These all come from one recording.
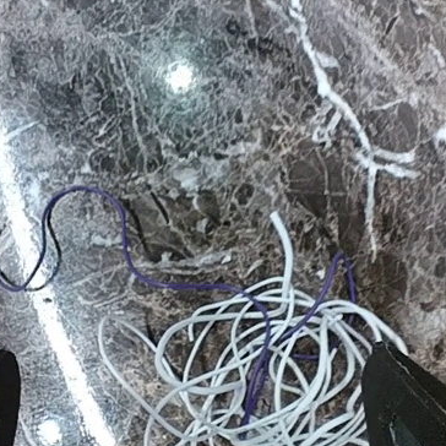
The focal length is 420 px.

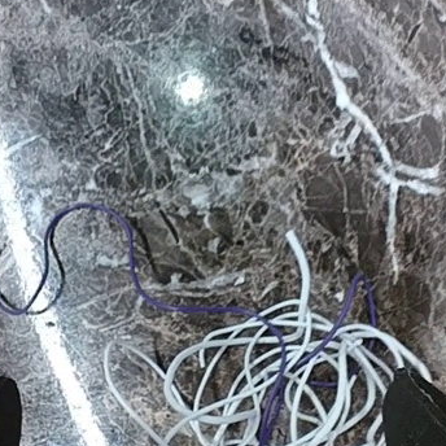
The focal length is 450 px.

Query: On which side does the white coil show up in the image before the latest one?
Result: right
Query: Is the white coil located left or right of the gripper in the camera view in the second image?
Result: right
